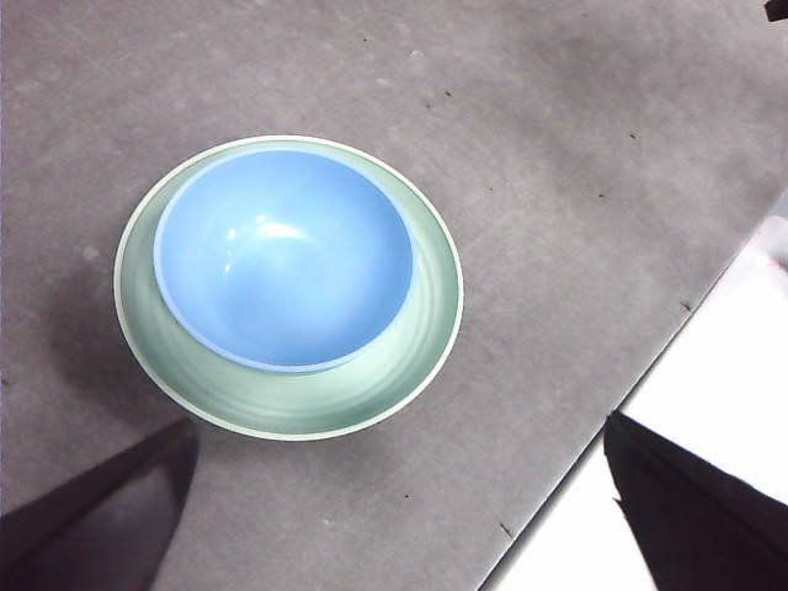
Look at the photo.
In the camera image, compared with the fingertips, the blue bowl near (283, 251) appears higher.
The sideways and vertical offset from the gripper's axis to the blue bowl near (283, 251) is 0.08 m to the left and 0.03 m down.
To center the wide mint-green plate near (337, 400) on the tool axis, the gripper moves 0.04 m to the left and 0.09 m down.
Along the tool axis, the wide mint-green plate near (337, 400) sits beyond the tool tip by 0.15 m.
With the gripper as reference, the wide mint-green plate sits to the left.
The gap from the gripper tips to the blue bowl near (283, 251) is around 0.25 m.
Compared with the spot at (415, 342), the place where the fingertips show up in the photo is lower.
